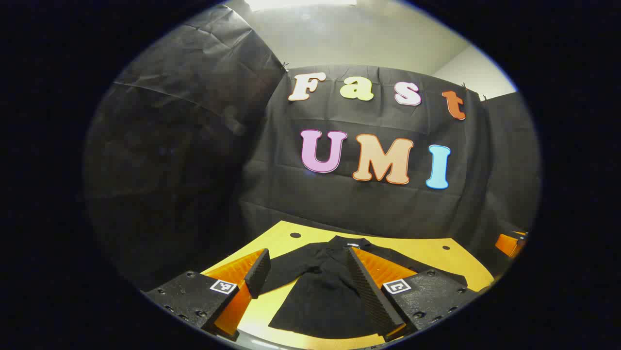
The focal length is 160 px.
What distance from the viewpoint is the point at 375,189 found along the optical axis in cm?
82.0

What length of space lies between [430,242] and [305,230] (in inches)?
26.34

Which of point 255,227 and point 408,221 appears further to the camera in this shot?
point 255,227

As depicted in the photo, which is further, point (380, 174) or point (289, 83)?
point (289, 83)

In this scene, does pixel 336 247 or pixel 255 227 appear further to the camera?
pixel 255 227

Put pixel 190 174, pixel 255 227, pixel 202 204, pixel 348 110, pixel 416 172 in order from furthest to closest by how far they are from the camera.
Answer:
pixel 255 227
pixel 348 110
pixel 416 172
pixel 202 204
pixel 190 174

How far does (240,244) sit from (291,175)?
2.290 feet

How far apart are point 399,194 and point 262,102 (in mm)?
1123

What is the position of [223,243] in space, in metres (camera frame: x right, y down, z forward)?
(-0.557, 0.484, 0.790)

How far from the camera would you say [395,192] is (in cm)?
77.6

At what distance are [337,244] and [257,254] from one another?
1.808 ft

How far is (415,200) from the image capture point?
0.73 meters

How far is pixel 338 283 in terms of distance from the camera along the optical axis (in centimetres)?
33.6

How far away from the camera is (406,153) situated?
749 mm

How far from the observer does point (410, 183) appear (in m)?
0.74

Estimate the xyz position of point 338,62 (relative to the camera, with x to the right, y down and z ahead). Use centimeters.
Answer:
(23.2, -105.6, 91.2)

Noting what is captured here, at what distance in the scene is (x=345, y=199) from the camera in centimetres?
88.4

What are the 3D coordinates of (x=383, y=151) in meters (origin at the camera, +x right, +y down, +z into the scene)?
(0.418, -0.165, 0.801)

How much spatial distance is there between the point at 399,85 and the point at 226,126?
1.10m

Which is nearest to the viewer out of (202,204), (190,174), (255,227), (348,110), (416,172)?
(190,174)

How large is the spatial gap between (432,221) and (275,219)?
3.379ft

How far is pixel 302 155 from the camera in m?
0.99

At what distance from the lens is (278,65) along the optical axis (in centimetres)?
93.1
